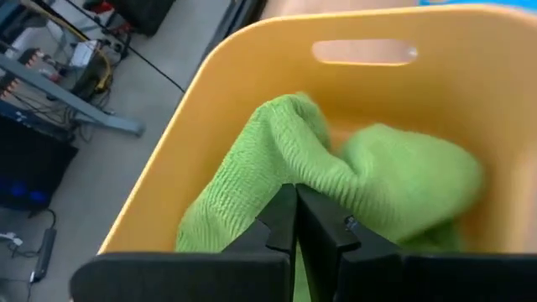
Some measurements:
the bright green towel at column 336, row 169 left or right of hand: Right.
